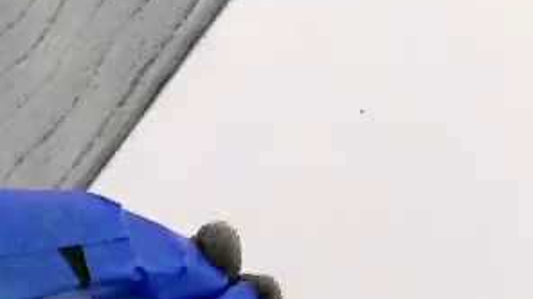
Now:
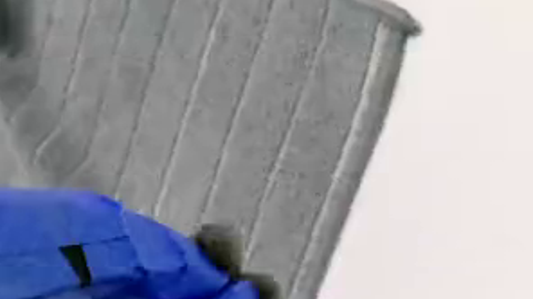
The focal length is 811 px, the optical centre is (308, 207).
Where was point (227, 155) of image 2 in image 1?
[111, 3]
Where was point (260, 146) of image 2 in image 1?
out of view
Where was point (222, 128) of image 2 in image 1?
out of view
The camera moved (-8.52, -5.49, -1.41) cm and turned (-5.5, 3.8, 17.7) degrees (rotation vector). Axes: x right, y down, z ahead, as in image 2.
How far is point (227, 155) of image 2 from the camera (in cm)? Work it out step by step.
Same point in image 1: (111, 3)
Lens distortion: small
With the camera's turn undone = (111, 3) rotated by (5.5, -3.8, -17.7) degrees = (-20, -4)
Shift in x = -20 - 227 = -247 px
Pixels from centre = -20 - 308 = -328 px
Depth = (focal length × move right - pixels from centre × move ahead) / shift = (811 × (-8.52) - (-328) × (-1.41)) / (-247) = (-6909.72 - 462.48) / (-247) = -7372.2 / (-247) = 29.8 cm
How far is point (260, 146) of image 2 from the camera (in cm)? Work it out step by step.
Same point in image 1: out of view, so can't triangulate
Depth ≈ 28.8 cm
